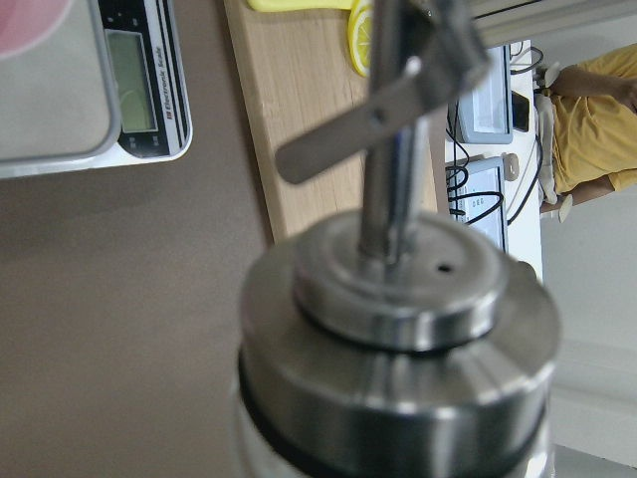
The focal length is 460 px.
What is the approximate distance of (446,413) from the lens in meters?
0.112

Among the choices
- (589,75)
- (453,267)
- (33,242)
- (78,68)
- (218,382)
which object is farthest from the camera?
(589,75)

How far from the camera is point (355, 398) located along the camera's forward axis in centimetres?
11.5

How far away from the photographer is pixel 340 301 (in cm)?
12.7

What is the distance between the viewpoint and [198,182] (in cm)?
31.4

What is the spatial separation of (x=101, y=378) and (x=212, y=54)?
0.222 meters

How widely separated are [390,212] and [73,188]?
7.99 inches

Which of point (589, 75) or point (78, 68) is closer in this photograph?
point (78, 68)

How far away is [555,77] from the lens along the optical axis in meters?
1.635

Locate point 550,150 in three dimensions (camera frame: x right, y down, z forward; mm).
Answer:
(806, -302, 1604)

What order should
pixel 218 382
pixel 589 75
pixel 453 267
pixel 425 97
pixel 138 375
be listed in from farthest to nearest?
pixel 589 75
pixel 218 382
pixel 138 375
pixel 453 267
pixel 425 97

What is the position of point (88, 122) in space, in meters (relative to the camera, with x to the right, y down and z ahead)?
(-0.113, -0.056, 0.224)

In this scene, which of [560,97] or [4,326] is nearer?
[4,326]

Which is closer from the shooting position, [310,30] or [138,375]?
[138,375]

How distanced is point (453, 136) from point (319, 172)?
2.288 feet

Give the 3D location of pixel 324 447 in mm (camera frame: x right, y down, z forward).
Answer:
(1, 55, 120)

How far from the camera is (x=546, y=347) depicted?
0.428 ft

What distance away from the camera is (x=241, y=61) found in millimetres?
327

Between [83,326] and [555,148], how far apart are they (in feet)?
5.605

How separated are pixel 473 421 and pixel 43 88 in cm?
22.0

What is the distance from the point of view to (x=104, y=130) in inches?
9.06

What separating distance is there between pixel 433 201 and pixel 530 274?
0.380 meters

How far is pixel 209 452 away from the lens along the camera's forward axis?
329 mm
